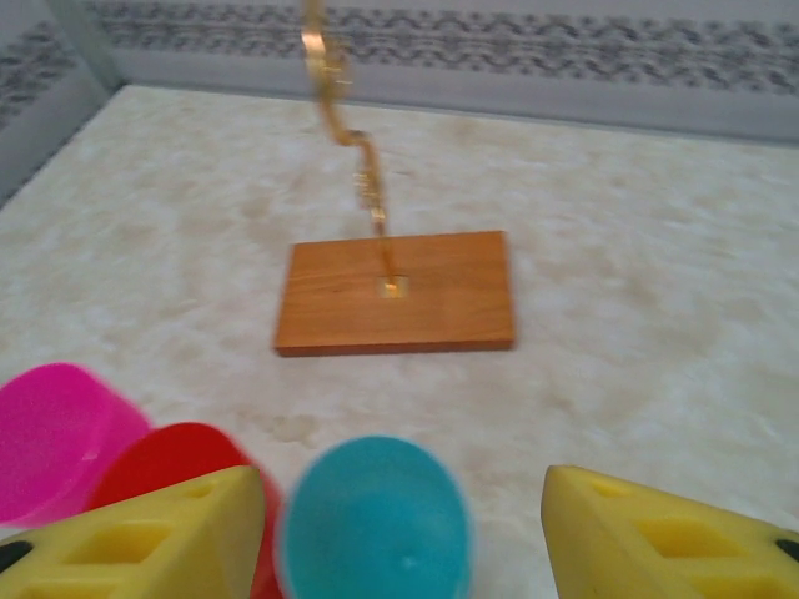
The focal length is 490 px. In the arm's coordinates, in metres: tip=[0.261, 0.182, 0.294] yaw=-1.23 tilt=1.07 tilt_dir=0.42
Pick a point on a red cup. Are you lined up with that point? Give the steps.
Red cup: pixel (181, 452)
Spot straight below the gripper: (449, 574)
Offset right in the image ≈ -0.129 m
Offset up in the image ≈ 0.055 m
Image right, in the arm's axes = (cos(yaw), sin(yaw)) = (cos(-1.23), sin(-1.23)) = (0.334, -0.942)
Image up, in the arm's axes = (-sin(yaw), cos(yaw)) = (0.942, 0.334)
Move = offset right × image right + offset up × image up = -0.129 × (0.334, -0.942) + 0.055 × (0.942, 0.334) = (0.009, 0.140) m
Target = tip + move = (0.261, 0.182) + (0.009, 0.140) = (0.270, 0.322) m
Distance to move = √(0.009² + 0.140²) = 0.140 m
Lined up (within 0.02 m)? 0.140 ≥ 0.02, so no
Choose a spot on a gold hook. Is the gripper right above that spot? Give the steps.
Gold hook: pixel (326, 59)
Spot straight below the gripper: (449, 574)
Offset right in the image ≈ -0.042 m
Offset up in the image ≈ 0.226 m
Image right, in the arm's axes = (cos(yaw), sin(yaw)) = (cos(-1.23), sin(-1.23)) = (0.334, -0.942)
Image up, in the arm's axes = (-sin(yaw), cos(yaw)) = (0.942, 0.334)
Move = offset right × image right + offset up × image up = -0.042 × (0.334, -0.942) + 0.226 × (0.942, 0.334) = (0.199, 0.115) m
Target = tip + move = (0.261, 0.182) + (0.199, 0.115) = (0.460, 0.297) m
Distance to move = √(0.199² + 0.115²) = 0.230 m
Lined up (within 0.02 m)? 0.230 ≥ 0.02, so no
